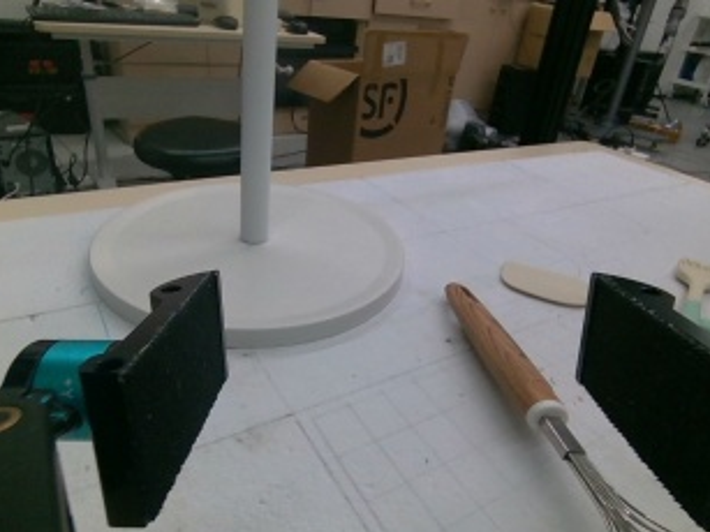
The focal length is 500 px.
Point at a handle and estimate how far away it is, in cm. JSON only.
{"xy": [528, 392], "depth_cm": 22.4}
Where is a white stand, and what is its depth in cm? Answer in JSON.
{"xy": [311, 276], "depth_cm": 31.5}
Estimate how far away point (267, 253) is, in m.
0.33
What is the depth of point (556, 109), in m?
1.42
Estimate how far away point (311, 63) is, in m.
1.79
